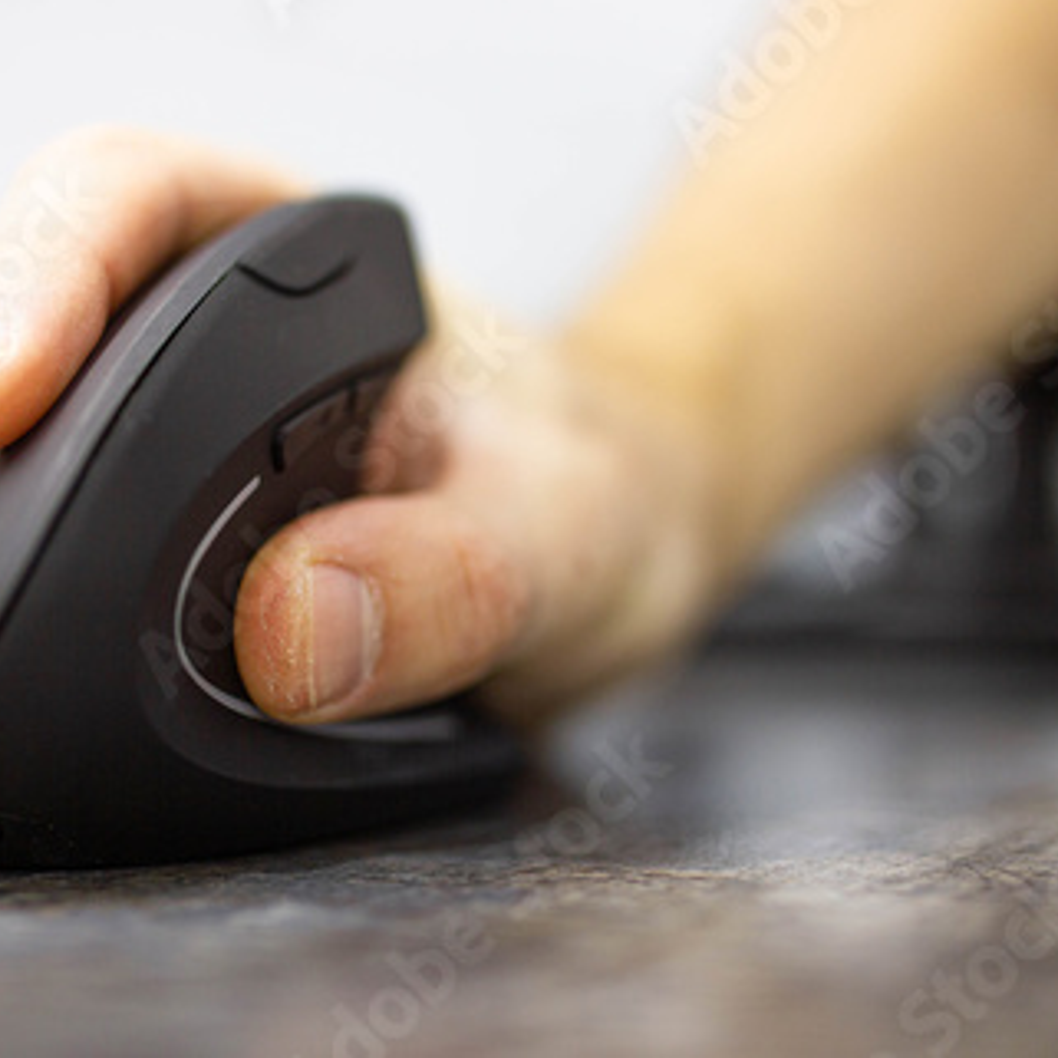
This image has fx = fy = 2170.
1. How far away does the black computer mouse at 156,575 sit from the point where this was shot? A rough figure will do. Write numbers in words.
two hundred forty-one millimetres
